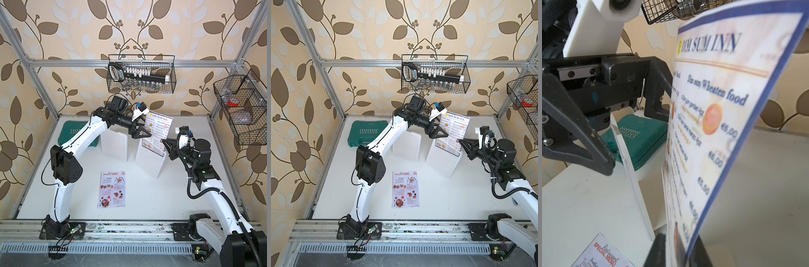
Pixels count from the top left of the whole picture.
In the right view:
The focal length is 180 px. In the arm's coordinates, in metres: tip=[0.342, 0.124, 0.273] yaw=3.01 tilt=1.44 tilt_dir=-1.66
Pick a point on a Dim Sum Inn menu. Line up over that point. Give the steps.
Dim Sum Inn menu: pixel (721, 119)
Going straight down, the gripper lands at: (676, 243)
Offset right in the image ≈ 0.035 m
Offset up in the image ≈ 0.006 m
Image right, in the arm's axes = (cos(yaw), sin(yaw)) = (cos(3.01), sin(3.01)) = (-0.991, 0.131)
Image up, in the arm's axes = (-sin(yaw), cos(yaw)) = (-0.131, -0.991)
Move = offset right * image right + offset up * image up = 0.035 * (-0.991, 0.131) + 0.006 * (-0.131, -0.991) = (-0.035, -0.001) m
Goal = tip + move = (0.342, 0.124) + (-0.035, -0.001) = (0.307, 0.123) m
Length of the move = sqrt((-0.035)^2 + (-0.001)^2) = 0.035 m
Lined up to begin with (within 0.02 m)? 0.035 >= 0.02, so no
